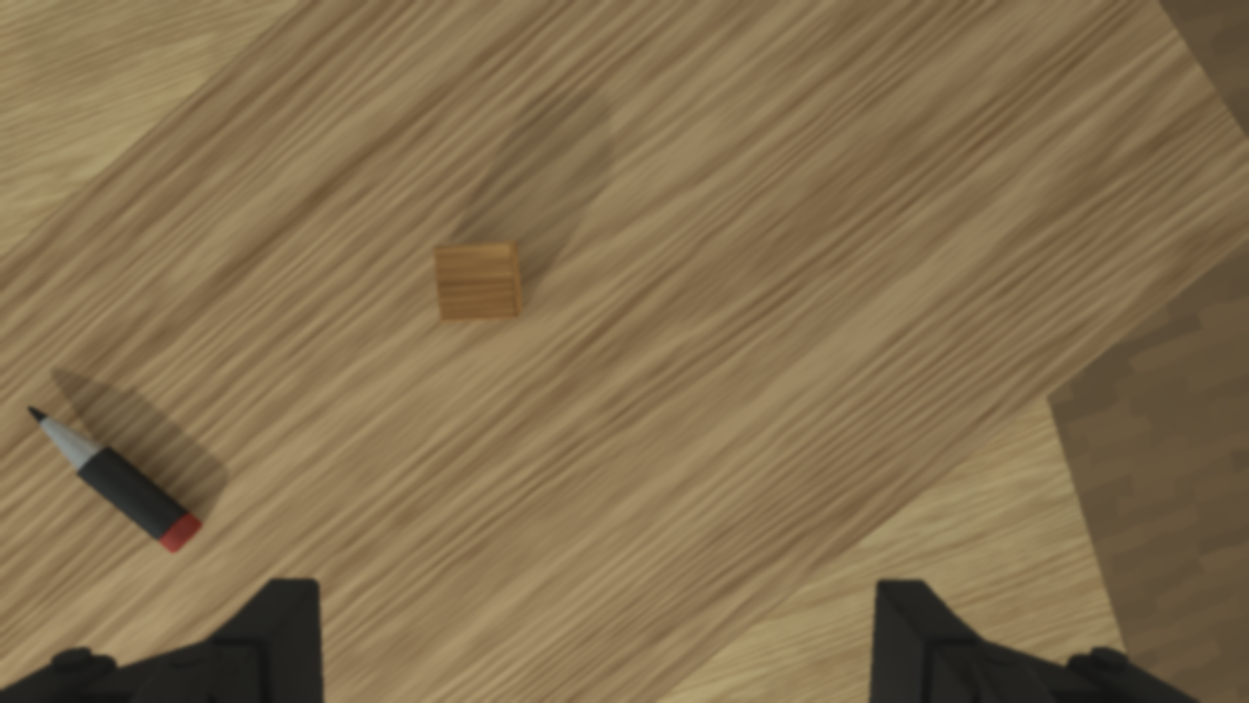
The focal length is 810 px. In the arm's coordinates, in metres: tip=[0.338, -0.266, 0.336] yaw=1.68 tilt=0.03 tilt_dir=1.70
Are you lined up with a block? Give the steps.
Block: pixel (479, 282)
Going straight down, the gripper lands at: (588, 377)
Offset right in the image: about -0.049 m
Offset up in the image: about 0.049 m
Image right, in the arm's axes = (cos(yaw), sin(yaw)) = (cos(1.68), sin(1.68)) = (-0.109, 0.994)
Image up, in the arm's axes = (-sin(yaw), cos(yaw)) = (-0.994, -0.109)
Move = offset right * image right + offset up * image up = -0.049 * (-0.109, 0.994) + 0.049 * (-0.994, -0.109) = (-0.043, -0.054) m
Goal = tip + move = (0.338, -0.266) + (-0.043, -0.054) = (0.295, -0.320) m
Length of the move = sqrt((-0.043)^2 + (-0.054)^2) = 0.069 m
Lined up (within 0.02 m)? 0.069 >= 0.02, so no
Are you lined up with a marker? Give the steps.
Marker: pixel (123, 485)
Going straight down, the gripper lands at: (588, 377)
Offset right in the image: about -0.219 m
Offset up in the image: about -0.049 m
Image right, in the arm's axes = (cos(yaw), sin(yaw)) = (cos(1.68), sin(1.68)) = (-0.109, 0.994)
Image up, in the arm's axes = (-sin(yaw), cos(yaw)) = (-0.994, -0.109)
Move = offset right * image right + offset up * image up = -0.219 * (-0.109, 0.994) + (-0.049) * (-0.994, -0.109) = (0.073, -0.212) m
Goal = tip + move = (0.338, -0.266) + (0.073, -0.212) = (0.411, -0.478) m
Length of the move = sqrt(0.073^2 + (-0.212)^2) = 0.224 m
Lined up (within 0.02 m)? 0.224 >= 0.02, so no
